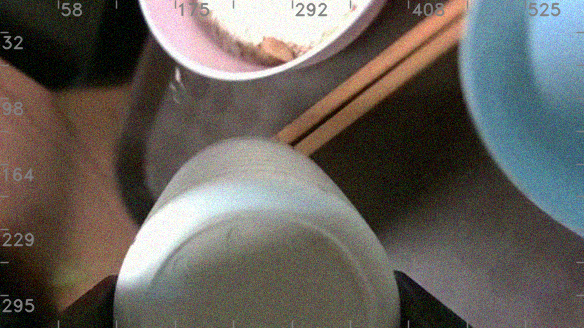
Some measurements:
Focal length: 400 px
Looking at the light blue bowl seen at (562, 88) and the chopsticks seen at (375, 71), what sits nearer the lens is the light blue bowl.
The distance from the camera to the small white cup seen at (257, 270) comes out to 0.077 m.
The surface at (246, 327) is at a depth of 0.078 m.
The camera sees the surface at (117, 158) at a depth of 0.229 m.
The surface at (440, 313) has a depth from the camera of 0.077 m.
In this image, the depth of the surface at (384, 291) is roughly 0.080 m.
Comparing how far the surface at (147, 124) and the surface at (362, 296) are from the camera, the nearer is the surface at (362, 296).
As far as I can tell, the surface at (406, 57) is 0.176 m from the camera.
